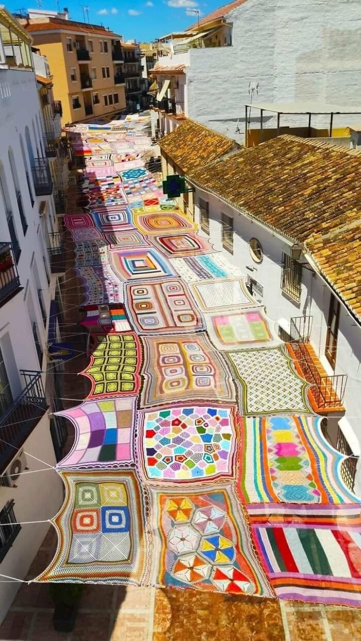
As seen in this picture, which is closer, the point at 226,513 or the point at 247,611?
the point at 226,513

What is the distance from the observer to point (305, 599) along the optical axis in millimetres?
6055

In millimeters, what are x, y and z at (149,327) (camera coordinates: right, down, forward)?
(-617, 140, 9977)

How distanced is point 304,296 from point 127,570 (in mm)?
7360

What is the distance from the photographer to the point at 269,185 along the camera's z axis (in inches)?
537

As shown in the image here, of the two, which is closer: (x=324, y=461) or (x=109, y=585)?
(x=324, y=461)

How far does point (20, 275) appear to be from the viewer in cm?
977

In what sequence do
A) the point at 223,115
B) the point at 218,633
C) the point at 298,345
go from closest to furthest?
the point at 218,633
the point at 298,345
the point at 223,115

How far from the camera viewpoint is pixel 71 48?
41875mm

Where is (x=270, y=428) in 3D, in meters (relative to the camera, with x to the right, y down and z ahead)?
(1.40, 1.69, 7.71)

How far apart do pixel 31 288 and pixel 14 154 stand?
296cm

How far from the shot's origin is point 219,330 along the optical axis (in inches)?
389

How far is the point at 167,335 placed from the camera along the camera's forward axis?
9.76 m

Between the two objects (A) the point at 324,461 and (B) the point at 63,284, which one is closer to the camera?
(A) the point at 324,461

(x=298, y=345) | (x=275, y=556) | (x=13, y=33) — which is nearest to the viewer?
(x=275, y=556)

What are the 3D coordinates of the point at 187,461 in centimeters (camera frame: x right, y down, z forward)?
(10, 205, 722)

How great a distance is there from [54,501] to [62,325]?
511cm

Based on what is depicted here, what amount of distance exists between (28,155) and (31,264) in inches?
151

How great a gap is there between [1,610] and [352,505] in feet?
20.2

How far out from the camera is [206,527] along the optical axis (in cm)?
649

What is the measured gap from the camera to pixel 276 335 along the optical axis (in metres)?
9.75

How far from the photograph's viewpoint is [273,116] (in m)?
24.4

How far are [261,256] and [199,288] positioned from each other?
285 centimetres
